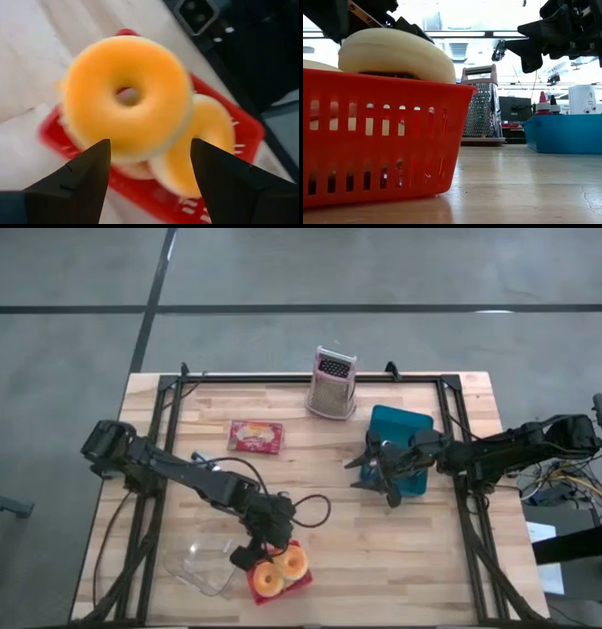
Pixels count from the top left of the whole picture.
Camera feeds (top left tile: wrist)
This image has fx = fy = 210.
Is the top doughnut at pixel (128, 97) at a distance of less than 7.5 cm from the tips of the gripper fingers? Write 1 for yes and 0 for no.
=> 1
